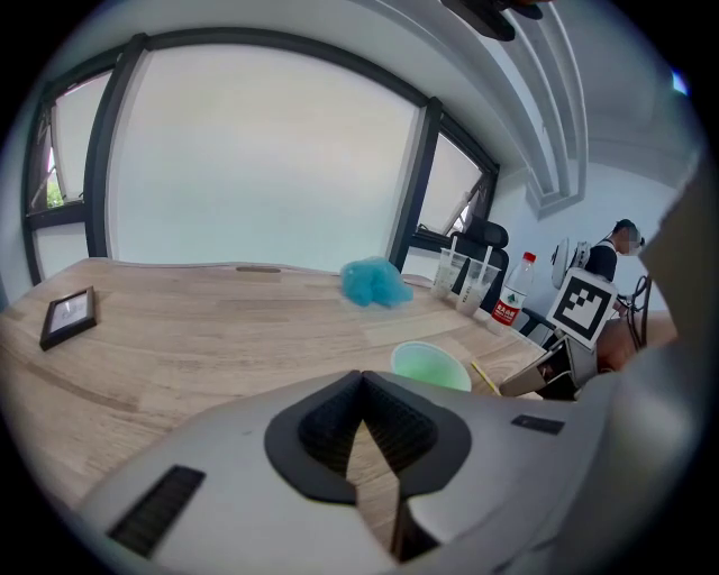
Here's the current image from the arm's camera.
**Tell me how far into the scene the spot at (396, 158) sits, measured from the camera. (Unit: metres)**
Approximately 0.813 metres.

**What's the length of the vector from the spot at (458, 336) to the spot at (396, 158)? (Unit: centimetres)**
It's about 95.4 centimetres.

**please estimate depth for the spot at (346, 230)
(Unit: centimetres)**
Around 88.9 centimetres.

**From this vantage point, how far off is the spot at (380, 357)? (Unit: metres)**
0.235 metres or so.

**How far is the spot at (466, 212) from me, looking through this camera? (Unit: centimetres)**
Close to 138.5 centimetres.

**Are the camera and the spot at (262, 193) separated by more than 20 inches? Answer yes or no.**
Yes

